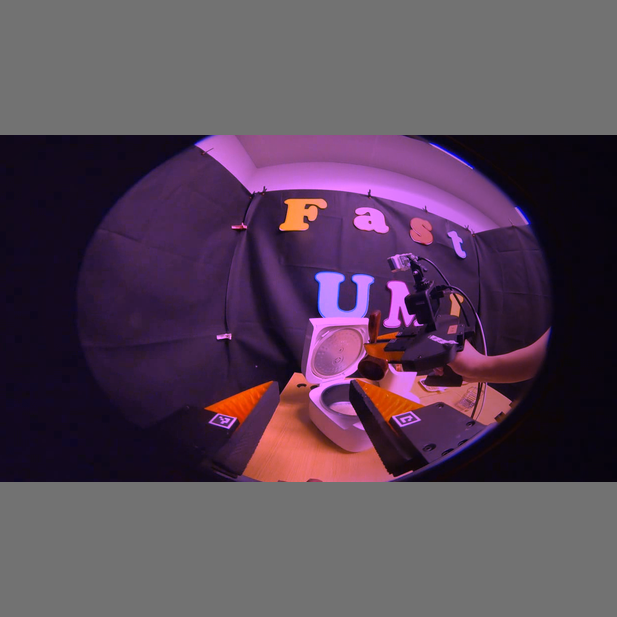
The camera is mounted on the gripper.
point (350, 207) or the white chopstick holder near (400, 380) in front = the white chopstick holder near (400, 380)
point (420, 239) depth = 0.771 metres
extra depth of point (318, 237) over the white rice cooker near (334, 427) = 0.550 metres
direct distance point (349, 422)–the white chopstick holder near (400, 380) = 0.362 metres
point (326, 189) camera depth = 0.824 metres
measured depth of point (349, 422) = 0.282 metres
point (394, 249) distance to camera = 0.806 metres
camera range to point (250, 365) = 0.874 metres
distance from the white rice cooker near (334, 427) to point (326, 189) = 1.400 metres
